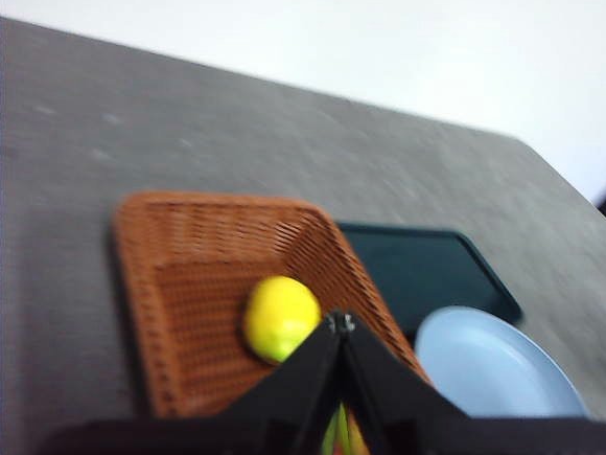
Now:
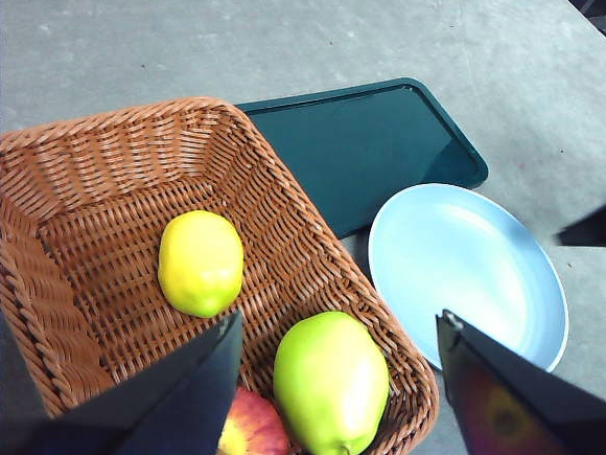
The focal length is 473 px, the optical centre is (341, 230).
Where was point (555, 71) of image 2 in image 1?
[582, 253]
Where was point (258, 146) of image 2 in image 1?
[340, 243]
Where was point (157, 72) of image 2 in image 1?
[259, 187]
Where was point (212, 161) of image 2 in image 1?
[296, 252]
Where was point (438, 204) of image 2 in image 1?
[478, 330]
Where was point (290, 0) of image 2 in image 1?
[365, 160]
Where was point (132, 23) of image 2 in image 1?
[247, 152]
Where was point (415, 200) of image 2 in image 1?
[458, 322]
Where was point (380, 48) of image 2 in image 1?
[432, 206]
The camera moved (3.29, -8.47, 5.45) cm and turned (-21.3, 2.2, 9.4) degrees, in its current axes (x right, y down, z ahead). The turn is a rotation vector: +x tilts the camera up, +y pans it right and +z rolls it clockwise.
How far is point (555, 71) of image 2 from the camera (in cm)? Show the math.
Match in image 1: (582, 253)
Lens distortion: small
Corrected for the turn = (582, 253) rotated by (21.3, -2.2, -9.4) degrees = (561, 32)
Parallax in y = 32 - 71 = -39 px
Pixels from centre = 32 - 230 = -198 px
Depth = (focal length * move down - pixels from centre * move ahead) / parallax = (473 * (-8.47) - (-198) * 5.45) / (-39) = (-4006.31 - (-1079.1)) / (-39) = -2927.21 / (-39) = 75.1 cm
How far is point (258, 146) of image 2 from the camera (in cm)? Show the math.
Match in image 1: (340, 243)
Lens distortion: small
Corrected for the turn = (340, 243) rotated by (21.3, -2.2, -9.4) degrees = (308, 63)
Parallax in y = 63 - 146 = -83 px
Pixels from centre = 63 - 230 = -167 px
Depth = (focal length * move down - pixels from centre * move ahead) / parallax = (473 * (-8.47) - (-167) * 5.45) / (-83) = (-4006.31 - (-910.15)) / (-83) = -3096.16 / (-83) = 37.3 cm
